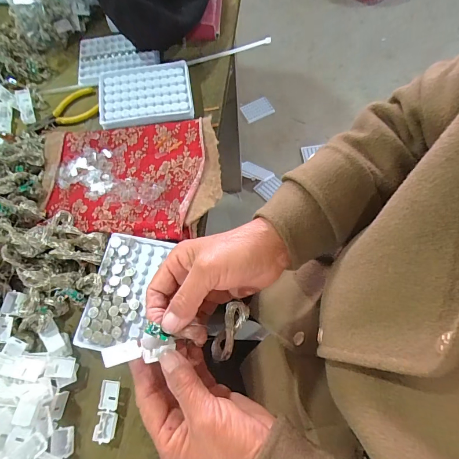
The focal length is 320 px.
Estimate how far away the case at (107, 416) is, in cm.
32.8
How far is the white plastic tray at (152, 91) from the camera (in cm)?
46.3
